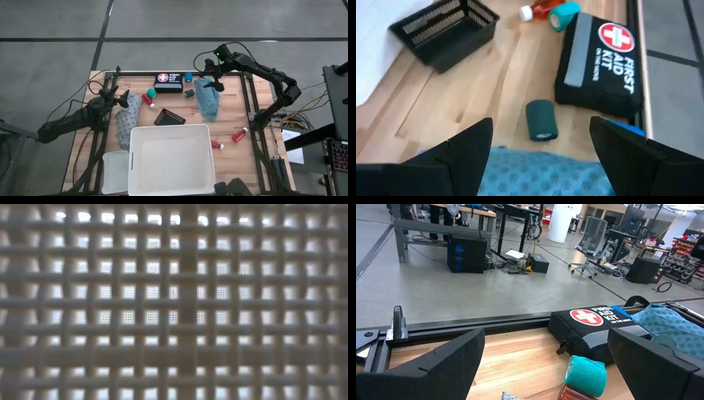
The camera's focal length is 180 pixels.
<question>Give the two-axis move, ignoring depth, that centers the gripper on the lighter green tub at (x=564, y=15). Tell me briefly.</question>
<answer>It needs 5.7cm right and 8.5cm up.</answer>
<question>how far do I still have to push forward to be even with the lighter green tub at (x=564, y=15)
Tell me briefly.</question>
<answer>About 28.7cm along the axis.</answer>
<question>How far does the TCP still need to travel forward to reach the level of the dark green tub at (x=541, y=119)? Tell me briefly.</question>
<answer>12.8cm more.</answer>
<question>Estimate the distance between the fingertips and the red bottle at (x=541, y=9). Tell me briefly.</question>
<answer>34.5cm.</answer>
